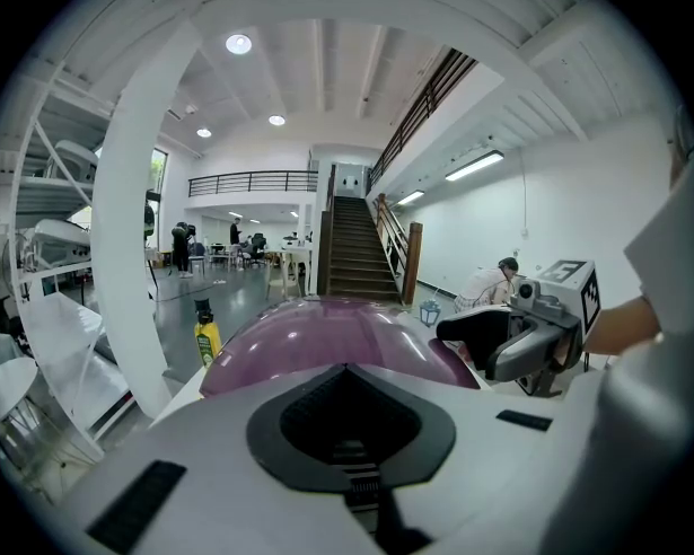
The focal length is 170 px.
distance from camera to point column 431, row 244?
(1) 3.0 m
(2) 4.2 m

(2)

distance from camera to the yellow bottle @ column 209, row 333, in meters? Roughly is fine.

0.3 m

distance from camera to point column 378, row 209?
(1) 2.3 m
(2) 4.4 m

(2)

distance from camera to point column 184, row 257?
(1) 3.2 m
(2) 4.6 m

(1)

distance from camera to point column 321, row 191?
(1) 6.1 m
(2) 2.3 m
(3) 3.7 m

(2)

distance from camera to point column 486, row 314?
(1) 0.2 m
(2) 0.1 m

(1)

